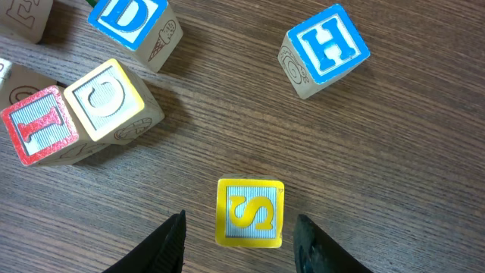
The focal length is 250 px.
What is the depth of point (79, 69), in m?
0.145
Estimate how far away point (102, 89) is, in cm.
11.4
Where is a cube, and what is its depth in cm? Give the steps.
Location: (323, 50)
Opposite edges: (286, 71), (355, 29)
Span in the image = sqrt((355 - 286)^2 + (71 - 29)^2) = 81 px
True span: about 3.9 cm
Distance from the camera = focal length * true span / span in the image = 250 * 3.9 / 81 = 12.0 cm
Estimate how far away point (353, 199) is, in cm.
13.8
